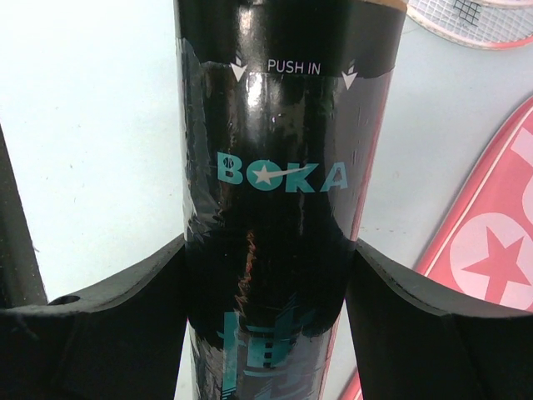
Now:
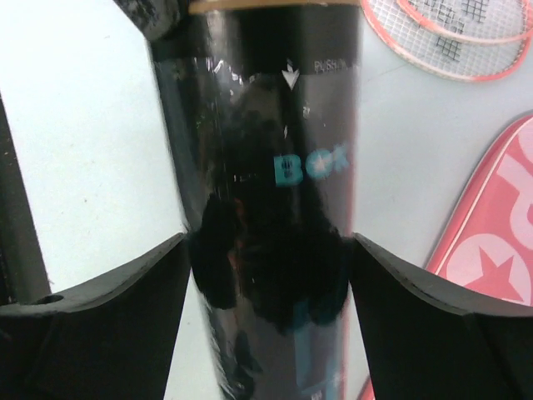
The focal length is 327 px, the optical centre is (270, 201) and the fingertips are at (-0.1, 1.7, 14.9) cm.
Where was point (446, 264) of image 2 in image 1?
[450, 243]
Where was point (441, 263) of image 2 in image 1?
[445, 243]
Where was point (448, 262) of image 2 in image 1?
[452, 242]
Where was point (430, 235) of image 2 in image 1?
[436, 213]
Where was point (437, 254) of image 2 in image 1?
[441, 233]
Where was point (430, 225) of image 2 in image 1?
[436, 202]
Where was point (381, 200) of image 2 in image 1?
[385, 174]
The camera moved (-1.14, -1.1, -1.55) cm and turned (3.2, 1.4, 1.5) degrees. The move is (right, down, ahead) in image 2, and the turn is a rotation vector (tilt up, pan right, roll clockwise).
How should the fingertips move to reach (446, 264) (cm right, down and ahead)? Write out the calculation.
Match in image 1: (450, 243)
Lens distortion: small
With the camera's turn undone = (450, 243) rotated by (-3.2, -1.4, -1.5) degrees = (442, 256)
Disparity in y = 256 - 264 = -8 px, too small to triangulate
Depth by eye ≈ 33.3 cm
Right of the camera ≈ 18.2 cm
Down from the camera ≈ 6.4 cm
From the fingertips = (right, down, depth) - fingertips = (18.2, 6.4, 33.3) - (-0.1, 1.7, 14.9) = (18.3, 4.7, 18.4) cm
Would closing now pinch that exact spot? no
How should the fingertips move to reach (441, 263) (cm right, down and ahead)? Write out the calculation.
Match in image 1: (445, 243)
Lens distortion: small
With the camera's turn undone = (445, 243) rotated by (-3.2, -1.4, -1.5) degrees = (438, 257)
Disparity in y = 257 - 263 = -6 px, too small to triangulate
Depth by eye ≈ 33.3 cm
Right of the camera ≈ 17.7 cm
Down from the camera ≈ 6.4 cm
From the fingertips = (right, down, depth) - fingertips = (17.7, 6.4, 33.3) - (-0.1, 1.7, 14.9) = (17.8, 4.7, 18.4) cm
Would closing now pinch that exact spot? no
